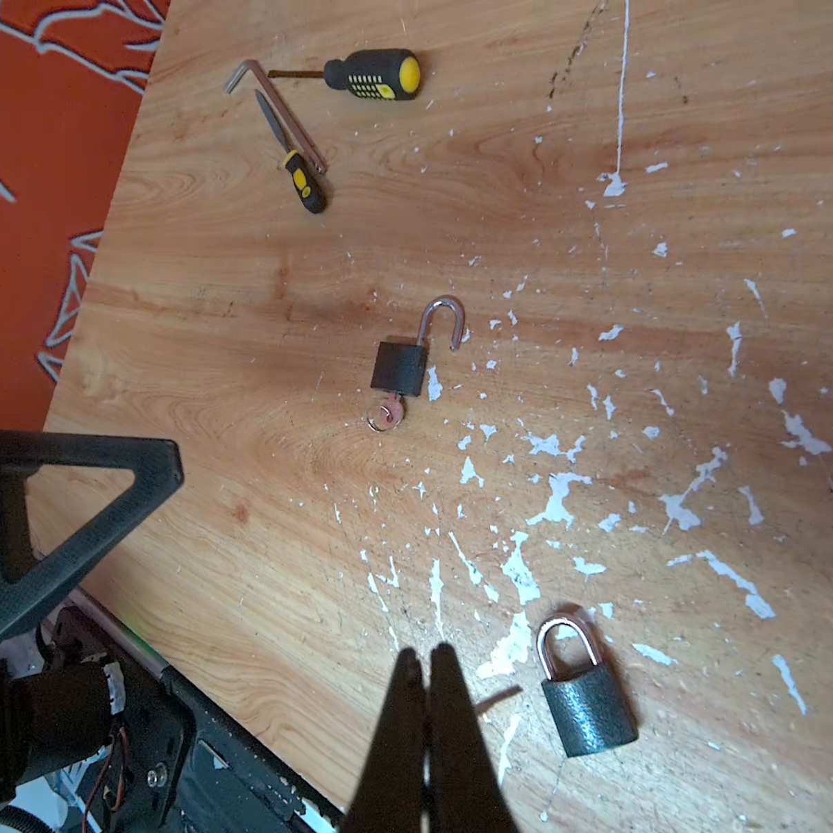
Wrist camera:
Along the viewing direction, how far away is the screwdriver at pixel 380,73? 318 millimetres
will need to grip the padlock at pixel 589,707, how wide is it 31 millimetres
